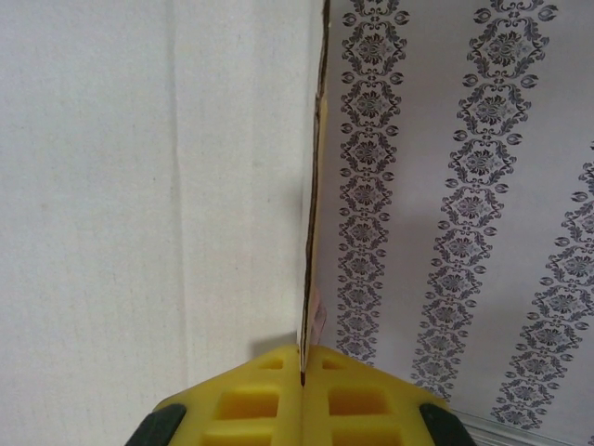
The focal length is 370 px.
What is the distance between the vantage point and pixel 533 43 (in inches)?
13.84

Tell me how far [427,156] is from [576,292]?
25.7cm

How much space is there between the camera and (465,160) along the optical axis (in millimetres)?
426

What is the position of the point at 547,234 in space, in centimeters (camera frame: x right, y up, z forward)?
(30.0, -0.9, 43.4)

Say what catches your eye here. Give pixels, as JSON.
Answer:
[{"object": "upright white panel", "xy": [159, 186]}]

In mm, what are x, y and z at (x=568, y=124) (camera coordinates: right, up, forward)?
(281, 105, 373)

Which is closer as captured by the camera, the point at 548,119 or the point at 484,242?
the point at 548,119

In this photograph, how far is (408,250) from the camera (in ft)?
1.676

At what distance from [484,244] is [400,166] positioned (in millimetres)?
149

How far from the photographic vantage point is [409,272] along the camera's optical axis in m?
0.528

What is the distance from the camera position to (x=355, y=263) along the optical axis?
21.76 inches

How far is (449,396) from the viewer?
61.8cm

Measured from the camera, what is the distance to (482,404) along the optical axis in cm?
60.0

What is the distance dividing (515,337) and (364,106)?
390 mm

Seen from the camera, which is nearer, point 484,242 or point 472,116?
point 472,116

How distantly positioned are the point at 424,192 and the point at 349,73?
17.3cm

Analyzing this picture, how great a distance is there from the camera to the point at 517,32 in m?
0.352

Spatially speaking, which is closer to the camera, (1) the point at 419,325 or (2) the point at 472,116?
(2) the point at 472,116
